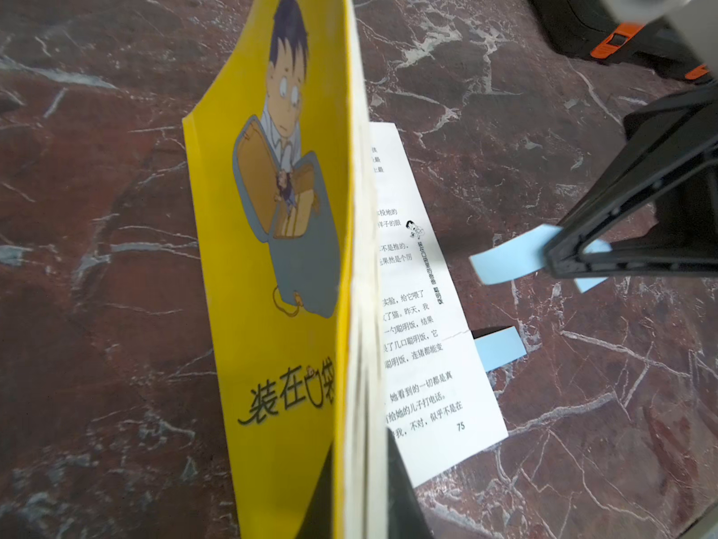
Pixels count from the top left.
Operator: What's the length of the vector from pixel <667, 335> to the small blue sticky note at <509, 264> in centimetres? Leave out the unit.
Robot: 24.6
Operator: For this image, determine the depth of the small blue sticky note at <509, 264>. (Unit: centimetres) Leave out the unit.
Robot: 15.1
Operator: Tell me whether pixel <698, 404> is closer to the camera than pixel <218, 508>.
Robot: No.
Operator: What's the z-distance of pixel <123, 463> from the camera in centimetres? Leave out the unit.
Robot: 13.0
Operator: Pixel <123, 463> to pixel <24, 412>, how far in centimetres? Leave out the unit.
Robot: 4.4
